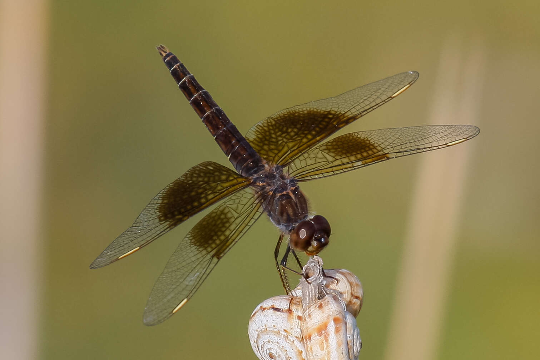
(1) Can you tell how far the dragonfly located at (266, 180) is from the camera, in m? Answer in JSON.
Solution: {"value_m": 0.065}
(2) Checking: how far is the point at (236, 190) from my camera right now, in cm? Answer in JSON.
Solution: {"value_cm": 6.6}
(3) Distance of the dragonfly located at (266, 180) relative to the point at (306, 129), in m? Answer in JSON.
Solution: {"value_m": 0.010}
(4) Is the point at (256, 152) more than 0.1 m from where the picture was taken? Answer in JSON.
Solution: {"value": false}
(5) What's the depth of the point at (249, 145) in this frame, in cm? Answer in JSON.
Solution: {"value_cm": 7.1}
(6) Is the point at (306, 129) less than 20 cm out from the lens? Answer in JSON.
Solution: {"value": true}
